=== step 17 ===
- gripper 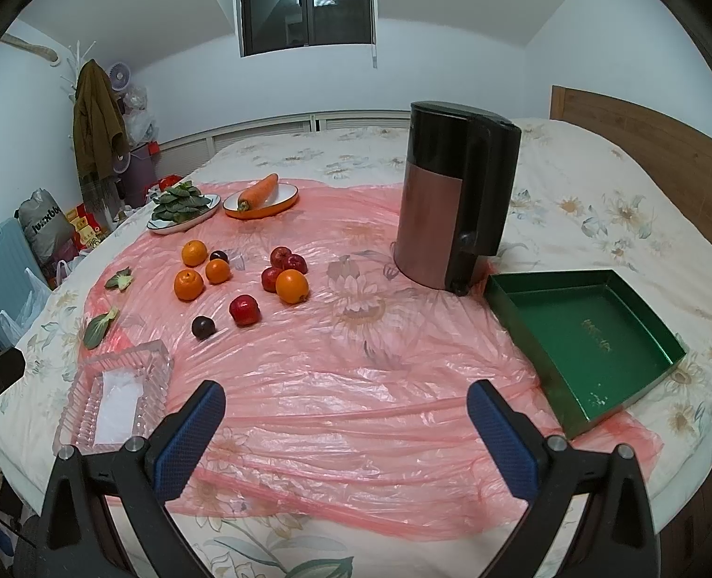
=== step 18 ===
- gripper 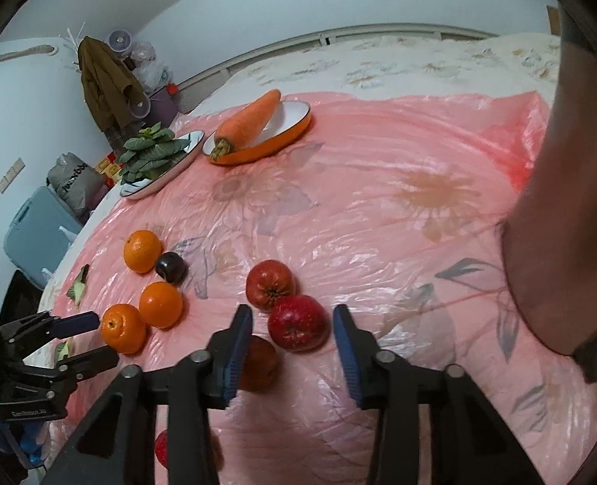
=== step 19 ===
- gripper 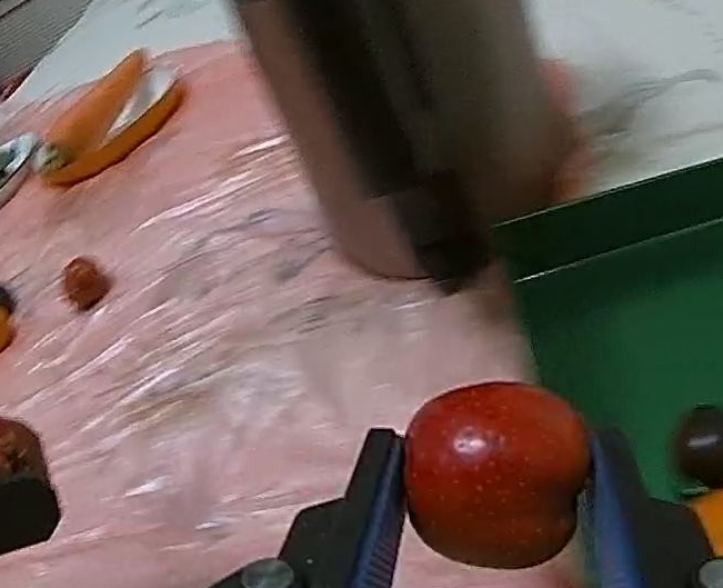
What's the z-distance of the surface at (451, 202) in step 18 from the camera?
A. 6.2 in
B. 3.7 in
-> A
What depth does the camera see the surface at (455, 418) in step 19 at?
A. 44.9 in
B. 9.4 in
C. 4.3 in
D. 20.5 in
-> C
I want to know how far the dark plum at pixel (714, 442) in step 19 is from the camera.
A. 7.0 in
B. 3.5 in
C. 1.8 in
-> A
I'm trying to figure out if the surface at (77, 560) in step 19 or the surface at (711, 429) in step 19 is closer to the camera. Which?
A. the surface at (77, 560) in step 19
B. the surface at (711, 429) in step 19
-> B
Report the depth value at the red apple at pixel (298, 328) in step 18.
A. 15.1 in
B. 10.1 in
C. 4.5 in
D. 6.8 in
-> C
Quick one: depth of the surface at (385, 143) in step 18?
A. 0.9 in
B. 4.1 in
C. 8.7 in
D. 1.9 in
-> C
